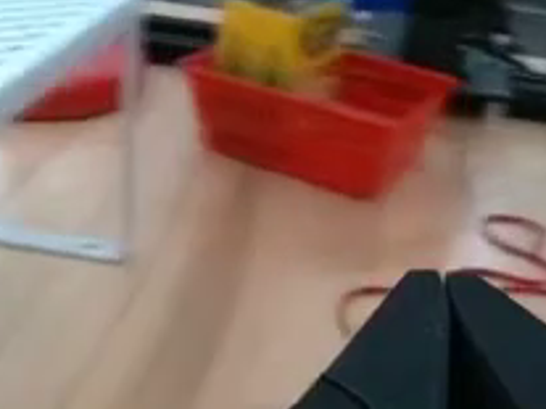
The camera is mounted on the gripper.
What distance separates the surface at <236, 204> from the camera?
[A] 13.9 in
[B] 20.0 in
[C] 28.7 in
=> B
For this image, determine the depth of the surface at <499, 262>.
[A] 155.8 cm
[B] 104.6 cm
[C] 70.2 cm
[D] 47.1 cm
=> D
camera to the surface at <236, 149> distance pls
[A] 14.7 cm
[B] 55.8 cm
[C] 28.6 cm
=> B
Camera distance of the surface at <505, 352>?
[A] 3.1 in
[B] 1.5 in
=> A
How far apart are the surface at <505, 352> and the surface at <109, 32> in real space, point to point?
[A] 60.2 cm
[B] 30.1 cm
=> B
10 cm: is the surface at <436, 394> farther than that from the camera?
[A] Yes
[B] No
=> B
